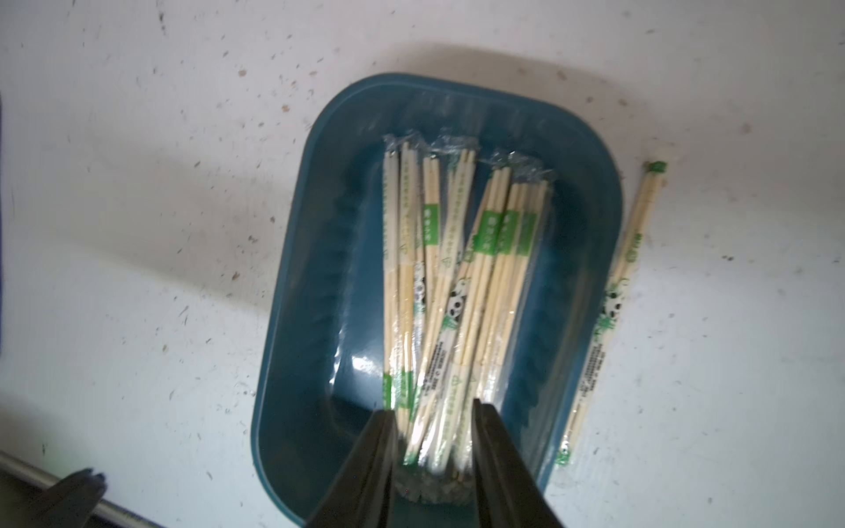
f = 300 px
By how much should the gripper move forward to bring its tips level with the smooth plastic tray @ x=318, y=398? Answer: 3.7 inches
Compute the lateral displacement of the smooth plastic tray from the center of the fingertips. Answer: left by 3.4 inches
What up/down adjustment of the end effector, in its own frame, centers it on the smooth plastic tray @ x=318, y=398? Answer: down by 4.0 inches
